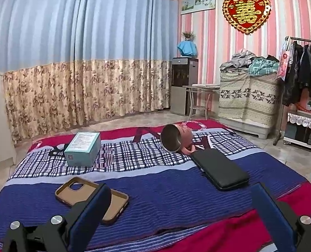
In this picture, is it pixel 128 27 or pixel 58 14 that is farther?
pixel 128 27

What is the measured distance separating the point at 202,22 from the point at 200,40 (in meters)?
0.353

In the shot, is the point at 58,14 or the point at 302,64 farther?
the point at 58,14

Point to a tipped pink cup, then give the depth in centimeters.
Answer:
(177, 141), 44.7 centimeters

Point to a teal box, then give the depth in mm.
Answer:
(84, 149), 388 mm

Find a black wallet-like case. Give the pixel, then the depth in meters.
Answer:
[218, 169], 0.351 meters

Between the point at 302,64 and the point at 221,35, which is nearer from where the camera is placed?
the point at 302,64

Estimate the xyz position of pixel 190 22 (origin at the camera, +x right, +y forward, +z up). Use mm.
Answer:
(585, 2783, 1982)

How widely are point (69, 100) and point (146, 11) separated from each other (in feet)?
6.242

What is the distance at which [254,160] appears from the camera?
0.390 metres

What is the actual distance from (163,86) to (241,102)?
5.003 feet

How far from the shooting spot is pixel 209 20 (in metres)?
2.483

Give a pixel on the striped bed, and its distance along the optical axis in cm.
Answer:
(169,204), 27.5 cm

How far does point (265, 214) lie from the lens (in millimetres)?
73

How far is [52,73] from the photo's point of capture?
1899mm

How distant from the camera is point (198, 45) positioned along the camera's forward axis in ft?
9.133

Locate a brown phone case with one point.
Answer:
(115,200)

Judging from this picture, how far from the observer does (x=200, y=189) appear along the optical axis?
0.309 metres

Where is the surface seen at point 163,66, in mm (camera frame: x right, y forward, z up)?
(126, 2999, 1091)

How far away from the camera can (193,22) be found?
274.6 centimetres

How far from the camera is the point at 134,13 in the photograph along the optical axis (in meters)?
2.393

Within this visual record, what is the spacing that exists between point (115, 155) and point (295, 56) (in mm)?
2006
